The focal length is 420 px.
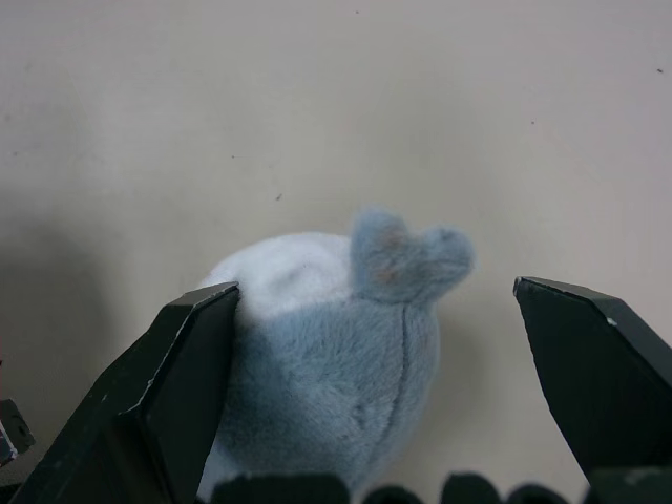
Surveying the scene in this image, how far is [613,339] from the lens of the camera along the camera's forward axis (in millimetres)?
69

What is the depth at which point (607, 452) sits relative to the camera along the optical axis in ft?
0.231

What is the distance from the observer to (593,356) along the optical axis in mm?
74

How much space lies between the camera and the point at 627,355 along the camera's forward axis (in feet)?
0.216

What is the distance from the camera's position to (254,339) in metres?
0.089

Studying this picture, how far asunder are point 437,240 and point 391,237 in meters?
0.012

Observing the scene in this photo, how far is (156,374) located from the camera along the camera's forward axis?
63 millimetres

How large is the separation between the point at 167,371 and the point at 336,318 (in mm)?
35

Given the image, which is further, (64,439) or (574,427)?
(574,427)

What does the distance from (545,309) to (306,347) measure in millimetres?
53

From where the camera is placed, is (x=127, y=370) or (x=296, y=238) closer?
(x=127, y=370)

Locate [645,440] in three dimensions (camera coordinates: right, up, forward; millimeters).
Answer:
(48, -29, 63)

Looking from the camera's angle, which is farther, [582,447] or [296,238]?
[296,238]

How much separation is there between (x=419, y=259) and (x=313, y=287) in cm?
2.4

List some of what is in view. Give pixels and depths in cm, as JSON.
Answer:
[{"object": "plush toy", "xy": [326, 356], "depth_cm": 8.6}]

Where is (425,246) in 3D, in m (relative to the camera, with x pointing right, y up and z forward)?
(0.021, 0.001, 0.093)

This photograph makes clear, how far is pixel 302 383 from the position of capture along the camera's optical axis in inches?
3.35

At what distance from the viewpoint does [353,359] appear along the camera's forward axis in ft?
0.282
